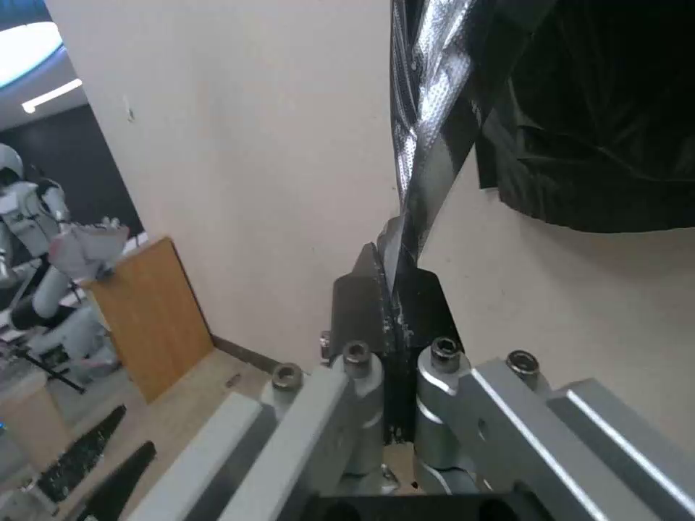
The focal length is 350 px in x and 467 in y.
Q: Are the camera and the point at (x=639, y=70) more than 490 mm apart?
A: No.
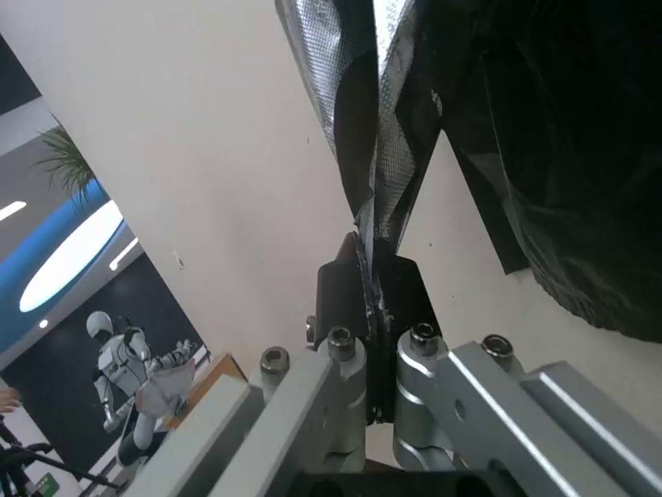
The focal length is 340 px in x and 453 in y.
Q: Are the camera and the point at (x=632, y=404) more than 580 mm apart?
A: No.
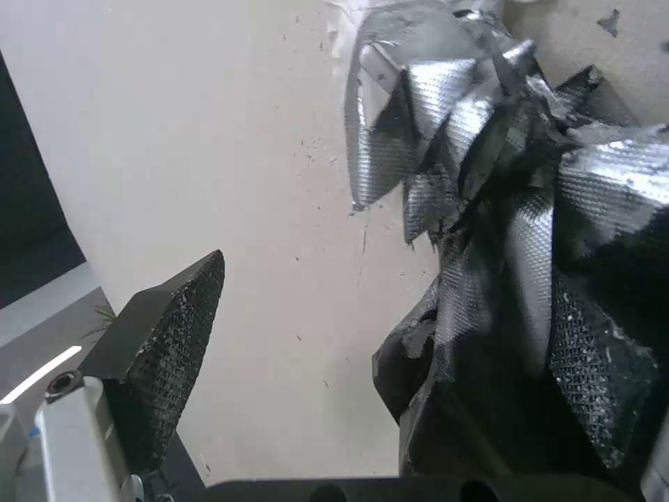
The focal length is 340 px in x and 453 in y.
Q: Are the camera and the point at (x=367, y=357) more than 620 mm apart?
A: No.
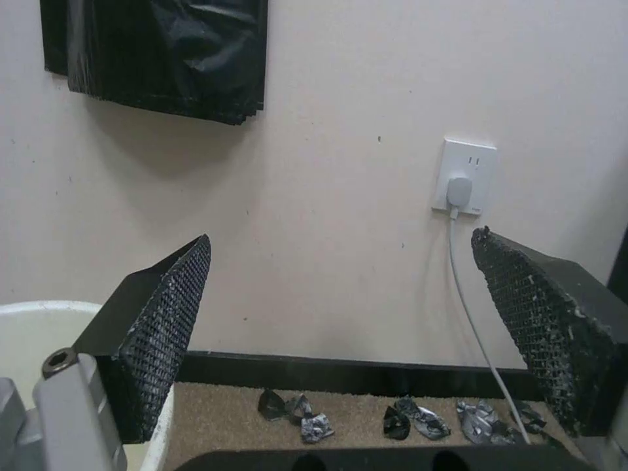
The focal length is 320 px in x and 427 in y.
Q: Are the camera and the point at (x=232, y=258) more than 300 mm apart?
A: Yes.
